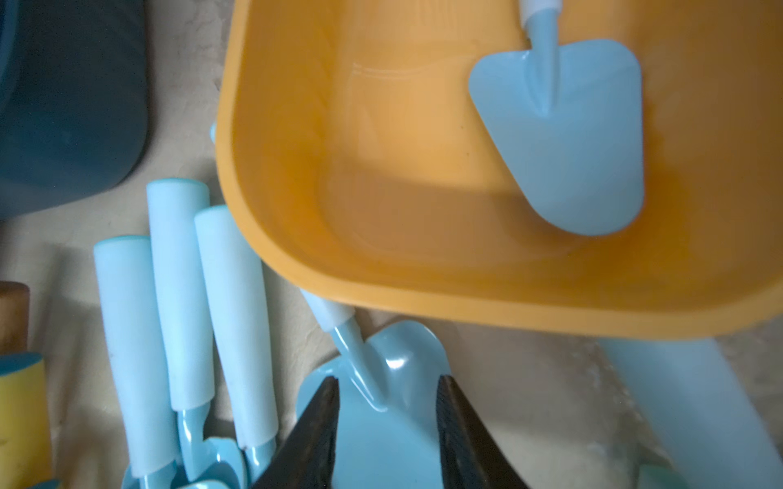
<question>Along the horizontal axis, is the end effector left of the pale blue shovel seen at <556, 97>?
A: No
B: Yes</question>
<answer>B</answer>
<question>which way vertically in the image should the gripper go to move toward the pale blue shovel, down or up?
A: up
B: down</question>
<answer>A</answer>
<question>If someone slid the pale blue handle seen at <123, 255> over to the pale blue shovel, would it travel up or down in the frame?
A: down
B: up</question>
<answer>B</answer>
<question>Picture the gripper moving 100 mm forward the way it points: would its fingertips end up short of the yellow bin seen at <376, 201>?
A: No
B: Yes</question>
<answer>A</answer>
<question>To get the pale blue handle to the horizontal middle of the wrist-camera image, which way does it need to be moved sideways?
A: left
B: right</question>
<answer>B</answer>
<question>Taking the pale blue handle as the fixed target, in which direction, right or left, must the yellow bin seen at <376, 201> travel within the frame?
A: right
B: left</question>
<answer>B</answer>
